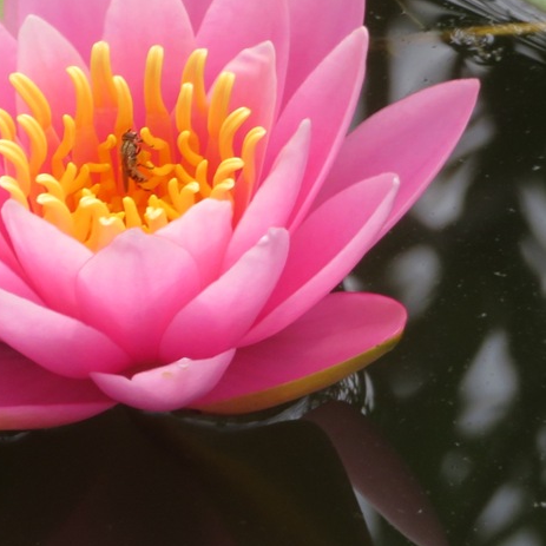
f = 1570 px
[request] How long is the insect? Tell me briefly.
[reply] close to 1.1 cm
[request] Estimate how far the insect near column 131, row 158 lies from the flower center near column 123, row 155 in the physical scene. Tell me briefly.
[reply] It's about 0.2 cm.
[request] Would the flower center make it through a 2 cm-wide passage? (Y/N)
[reply] N
